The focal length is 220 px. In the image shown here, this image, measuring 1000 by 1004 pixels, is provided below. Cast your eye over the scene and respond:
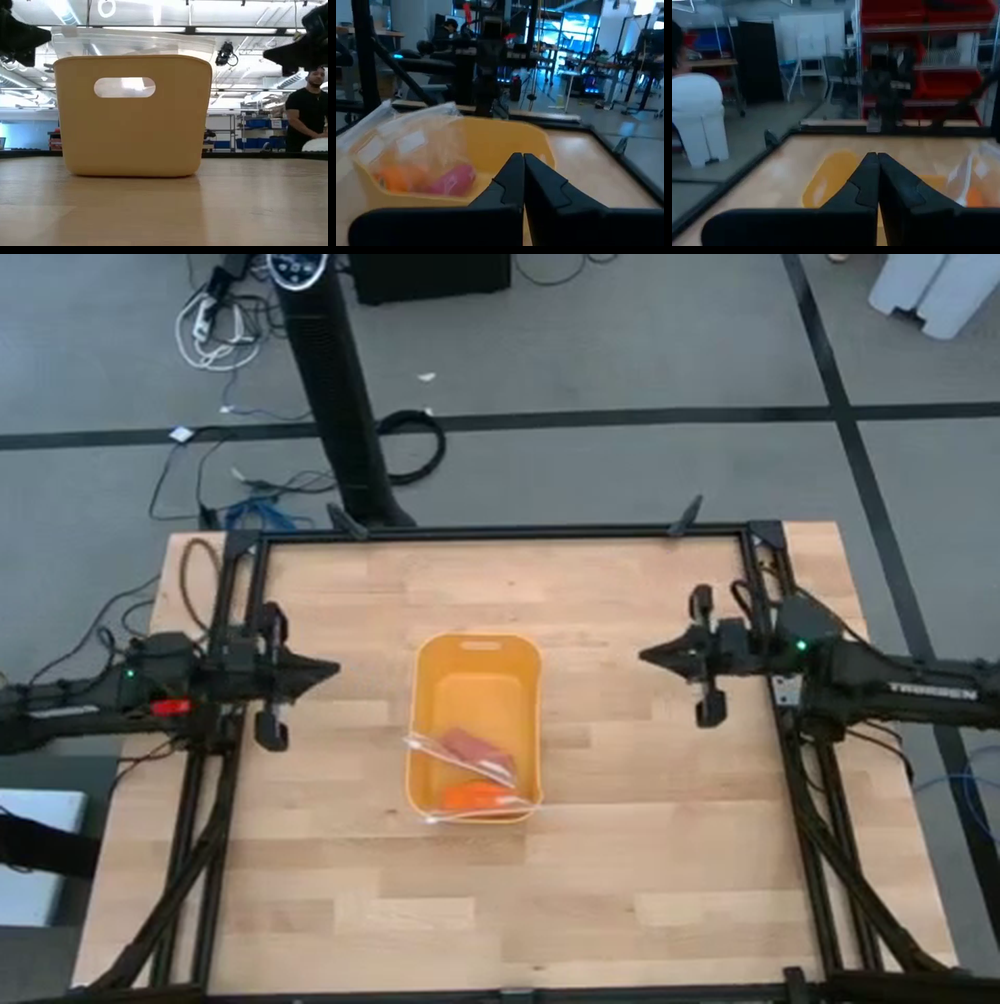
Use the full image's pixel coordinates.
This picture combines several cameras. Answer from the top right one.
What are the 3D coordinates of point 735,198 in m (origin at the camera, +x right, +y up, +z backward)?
(-0.217, -0.164, -0.499)

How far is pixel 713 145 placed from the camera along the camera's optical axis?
251.7 centimetres

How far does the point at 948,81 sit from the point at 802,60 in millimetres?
3568

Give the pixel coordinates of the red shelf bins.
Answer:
[924, 16]

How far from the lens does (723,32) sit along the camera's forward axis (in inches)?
172.98

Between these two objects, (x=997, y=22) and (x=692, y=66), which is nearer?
(x=997, y=22)

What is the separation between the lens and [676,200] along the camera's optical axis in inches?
71.92

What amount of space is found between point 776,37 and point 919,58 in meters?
3.754

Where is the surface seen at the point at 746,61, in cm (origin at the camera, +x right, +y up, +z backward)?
(-163.2, 114.2, -425.2)

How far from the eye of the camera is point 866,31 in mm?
1926

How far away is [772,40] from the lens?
4603 millimetres

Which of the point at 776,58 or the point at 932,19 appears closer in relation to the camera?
the point at 932,19

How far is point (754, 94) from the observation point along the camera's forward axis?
448.0 cm

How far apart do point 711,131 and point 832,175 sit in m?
2.461

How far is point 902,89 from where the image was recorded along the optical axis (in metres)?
0.558

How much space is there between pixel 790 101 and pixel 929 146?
4.547 m

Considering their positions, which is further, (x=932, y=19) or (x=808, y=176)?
(x=932, y=19)

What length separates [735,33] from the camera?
4.172 metres
